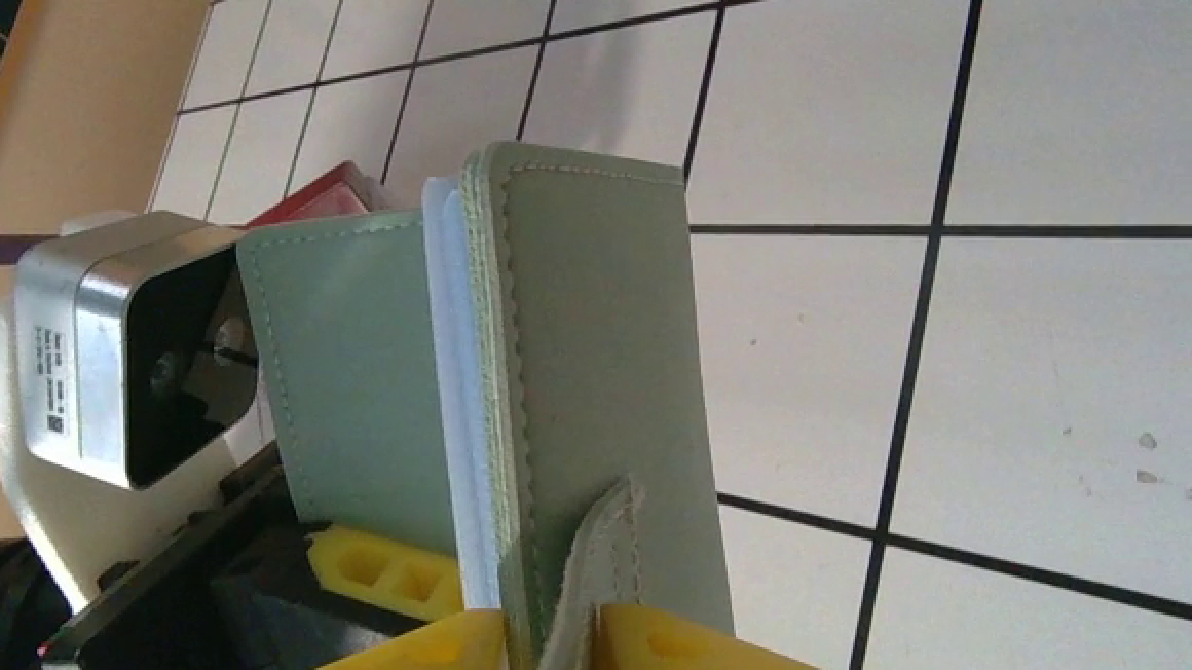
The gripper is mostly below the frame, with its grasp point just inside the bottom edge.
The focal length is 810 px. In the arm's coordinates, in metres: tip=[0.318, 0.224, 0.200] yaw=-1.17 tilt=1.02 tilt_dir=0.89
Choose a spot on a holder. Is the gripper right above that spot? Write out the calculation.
Holder: at (597, 364)
Where the gripper would land: (565, 649)
Error right in the picture ≈ 0.003 m
Error up in the picture ≈ 0.036 m
Picture right, in the arm's axes = (cos(yaw), sin(yaw)) = (cos(-1.17), sin(-1.17)) = (0.390, -0.921)
Picture up, in the arm's axes = (-sin(yaw), cos(yaw)) = (0.921, 0.390)
Move = error right × picture right + error up × picture up = 0.003 × (0.390, -0.921) + 0.036 × (0.921, 0.390) = (0.034, 0.011) m
Target = tip + move = (0.318, 0.224) + (0.034, 0.011) = (0.352, 0.235) m
Distance to move = √(0.034² + 0.011²) = 0.036 m
Lined up (within 0.02 m)? 0.036 ≥ 0.02, so no
